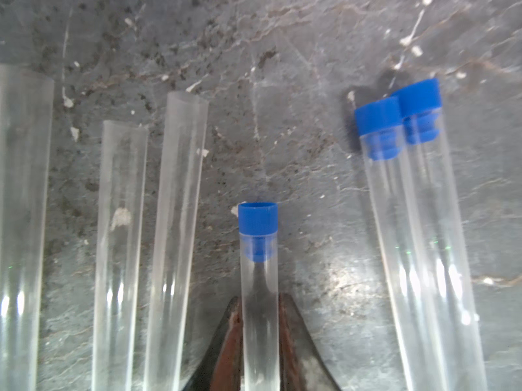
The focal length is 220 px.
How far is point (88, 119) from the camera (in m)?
0.09
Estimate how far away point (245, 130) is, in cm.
9.4
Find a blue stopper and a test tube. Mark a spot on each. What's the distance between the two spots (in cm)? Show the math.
Blue stopper: pixel (376, 117), depth ≈ 8.3 cm
Test tube: pixel (24, 94), depth ≈ 9.2 cm
Gap in the image plane ≈ 14.4 cm
Depth gap = 9.2 - 8.3 = 0.9 cm
Total distance = √(gap in the image plane² + depth gap²) = √(14.4² + 0.9²) = 14.4 cm
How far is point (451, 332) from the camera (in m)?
0.10
